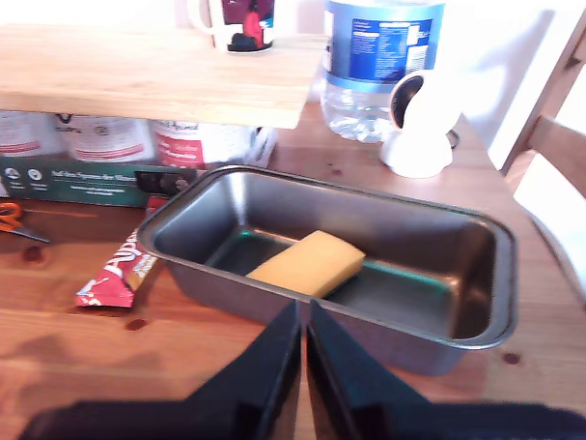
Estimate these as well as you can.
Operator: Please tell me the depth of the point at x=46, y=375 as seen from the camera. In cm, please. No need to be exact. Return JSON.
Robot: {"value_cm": 31}
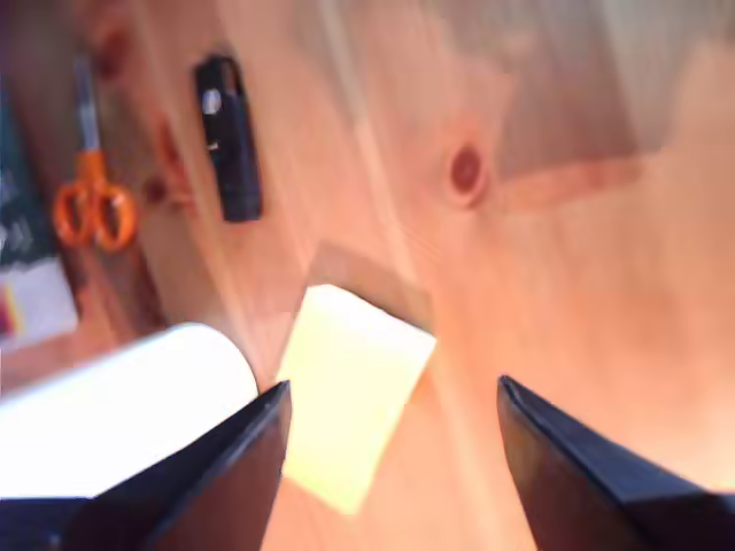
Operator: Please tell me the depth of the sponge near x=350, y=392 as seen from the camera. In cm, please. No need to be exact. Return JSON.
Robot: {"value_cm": 21}
